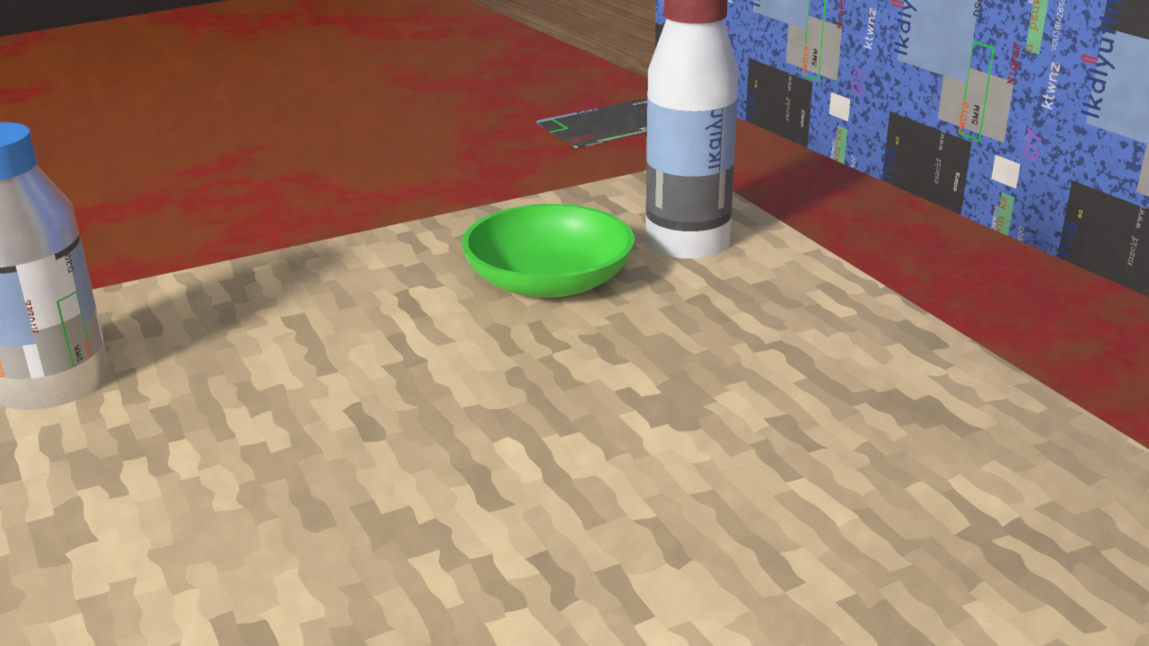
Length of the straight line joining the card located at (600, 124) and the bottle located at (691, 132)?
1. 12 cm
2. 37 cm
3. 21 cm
3
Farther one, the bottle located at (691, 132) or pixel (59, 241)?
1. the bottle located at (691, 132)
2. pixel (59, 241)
1
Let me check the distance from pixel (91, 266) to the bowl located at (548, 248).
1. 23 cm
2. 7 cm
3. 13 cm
1
